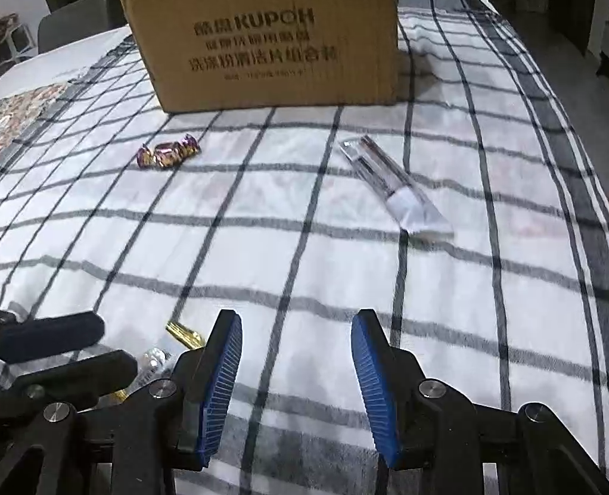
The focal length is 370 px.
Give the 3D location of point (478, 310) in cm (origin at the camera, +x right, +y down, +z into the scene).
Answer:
(9.1, 3.4, 17.5)

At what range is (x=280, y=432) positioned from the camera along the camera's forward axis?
6.04 inches

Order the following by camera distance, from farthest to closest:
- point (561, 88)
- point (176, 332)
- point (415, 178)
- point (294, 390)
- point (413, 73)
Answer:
point (561, 88)
point (413, 73)
point (415, 178)
point (176, 332)
point (294, 390)

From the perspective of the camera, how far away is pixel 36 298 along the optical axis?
220mm

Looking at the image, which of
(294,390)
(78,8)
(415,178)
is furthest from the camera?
(78,8)

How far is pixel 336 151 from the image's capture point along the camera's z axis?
0.882ft

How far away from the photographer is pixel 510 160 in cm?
23.7

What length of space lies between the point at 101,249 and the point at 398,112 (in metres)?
0.262

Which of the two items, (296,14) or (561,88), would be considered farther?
(561,88)

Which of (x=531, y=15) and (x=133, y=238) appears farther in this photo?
(x=531, y=15)

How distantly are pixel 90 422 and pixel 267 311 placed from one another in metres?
0.130

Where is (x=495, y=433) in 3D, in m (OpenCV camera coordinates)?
(0.043, 0.042, 0.067)

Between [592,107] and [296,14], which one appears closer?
[296,14]

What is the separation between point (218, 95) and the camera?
1.029ft

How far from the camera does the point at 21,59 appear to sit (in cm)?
148.8

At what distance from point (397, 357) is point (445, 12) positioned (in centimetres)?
56.8

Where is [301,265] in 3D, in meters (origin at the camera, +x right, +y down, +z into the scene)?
(-0.002, 0.011, 0.210)

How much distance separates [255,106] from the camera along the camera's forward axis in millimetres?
319

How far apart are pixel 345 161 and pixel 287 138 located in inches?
2.24

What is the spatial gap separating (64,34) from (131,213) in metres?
0.989

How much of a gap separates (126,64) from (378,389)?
0.610 metres

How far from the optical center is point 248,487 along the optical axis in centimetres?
13.8

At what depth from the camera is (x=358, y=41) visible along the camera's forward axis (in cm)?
25.0
